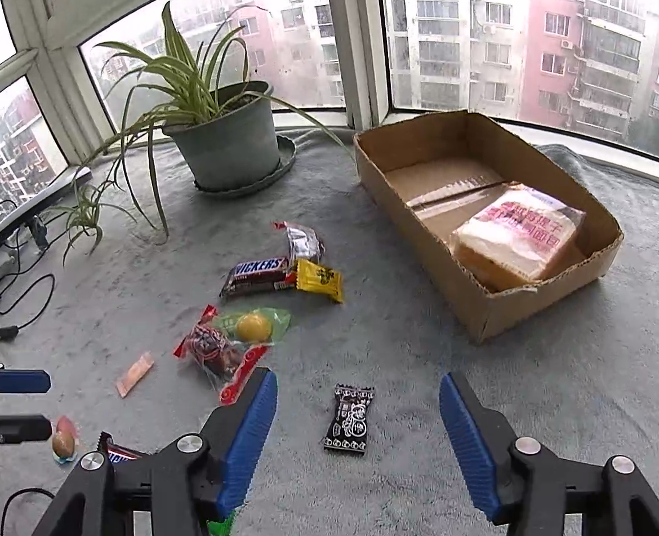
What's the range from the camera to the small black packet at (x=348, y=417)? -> approximately 22.6 cm
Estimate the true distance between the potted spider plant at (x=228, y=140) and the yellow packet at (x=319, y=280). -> approximately 21.7 cm
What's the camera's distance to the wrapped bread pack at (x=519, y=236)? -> approximately 25.5 cm
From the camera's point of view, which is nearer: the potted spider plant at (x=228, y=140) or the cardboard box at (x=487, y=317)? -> the cardboard box
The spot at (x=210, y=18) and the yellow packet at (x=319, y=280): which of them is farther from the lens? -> the spot at (x=210, y=18)
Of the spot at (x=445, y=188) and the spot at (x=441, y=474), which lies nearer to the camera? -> the spot at (x=441, y=474)
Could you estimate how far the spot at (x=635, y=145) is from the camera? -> approximately 35.0 cm
